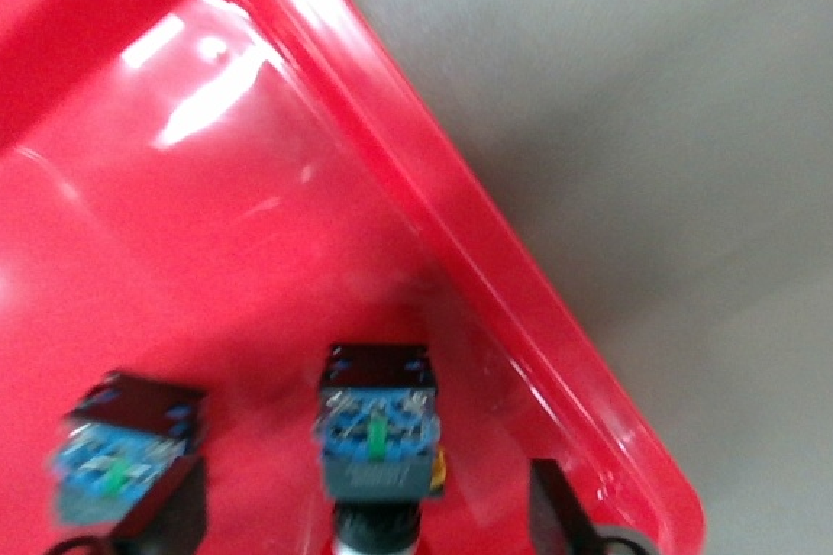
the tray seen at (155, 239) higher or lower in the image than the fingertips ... higher
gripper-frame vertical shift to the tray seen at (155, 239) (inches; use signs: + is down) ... -2.7
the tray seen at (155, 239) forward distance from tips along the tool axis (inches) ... 0.3
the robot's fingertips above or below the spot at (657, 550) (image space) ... above
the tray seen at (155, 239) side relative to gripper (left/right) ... left
